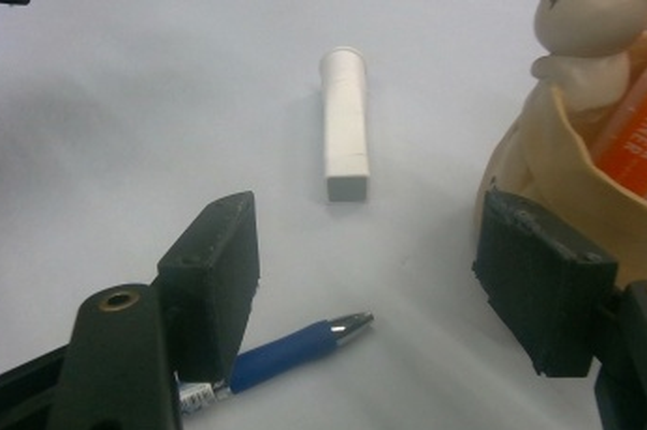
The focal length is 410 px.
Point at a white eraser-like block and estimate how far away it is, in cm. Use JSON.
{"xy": [346, 172], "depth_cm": 17.1}
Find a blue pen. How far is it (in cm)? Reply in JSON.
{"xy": [311, 343], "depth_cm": 13.8}
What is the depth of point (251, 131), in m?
0.22
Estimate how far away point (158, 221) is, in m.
0.18
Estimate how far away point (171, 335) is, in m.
0.07
